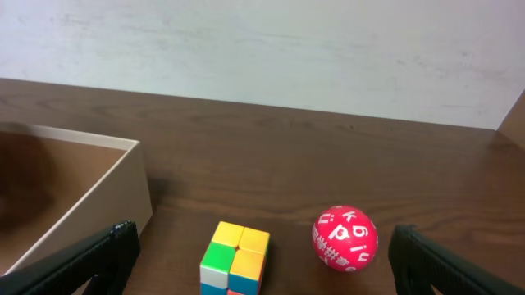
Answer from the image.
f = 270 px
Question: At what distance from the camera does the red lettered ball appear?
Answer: 24.1cm

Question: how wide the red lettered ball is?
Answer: 5.9cm

